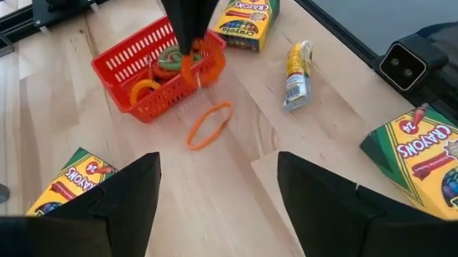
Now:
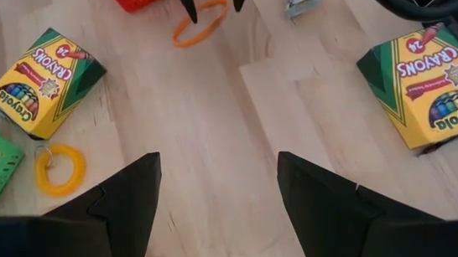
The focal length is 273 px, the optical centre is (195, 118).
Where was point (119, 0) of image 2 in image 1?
[137, 116]
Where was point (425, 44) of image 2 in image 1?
[417, 125]
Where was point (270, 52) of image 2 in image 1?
[277, 145]
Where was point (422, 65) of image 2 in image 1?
[420, 145]
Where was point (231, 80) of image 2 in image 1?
[246, 176]
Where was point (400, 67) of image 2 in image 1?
[400, 148]
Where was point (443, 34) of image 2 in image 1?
[431, 113]
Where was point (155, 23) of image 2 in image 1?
[170, 131]
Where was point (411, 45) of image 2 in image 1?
[404, 127]
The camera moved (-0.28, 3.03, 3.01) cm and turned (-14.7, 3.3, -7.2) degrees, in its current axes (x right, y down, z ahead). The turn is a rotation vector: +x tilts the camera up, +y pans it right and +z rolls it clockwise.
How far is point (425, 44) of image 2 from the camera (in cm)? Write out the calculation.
Match in image 1: (417, 125)
Lens distortion: small
Corrected for the turn = (417, 125) rotated by (14.7, -3.3, 7.2) degrees = (397, 82)
Parallax in y = 82 - 44 = 38 px
Pixels from centre = 82 - 118 = -36 px
Depth = (focal length * move down - pixels from centre * move ahead) / parallax = (273 * 3.03 - (-36) * 3.01) / 38 = (827.19 - (-108.36)) / 38 = 935.55 / 38 = 24.6 cm
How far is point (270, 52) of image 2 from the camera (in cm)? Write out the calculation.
Match in image 1: (277, 145)
Lens distortion: small
Corrected for the turn = (277, 145) rotated by (14.7, -3.3, 7.2) degrees = (261, 84)
Parallax in y = 84 - 52 = 32 px
Pixels from centre = 84 - 118 = -34 px
Depth = (focal length * move down - pixels from centre * move ahead) / parallax = (273 * 3.03 - (-34) * 3.01) / 32 = (827.19 - (-102.34)) / 32 = 929.53 / 32 = 29.0 cm
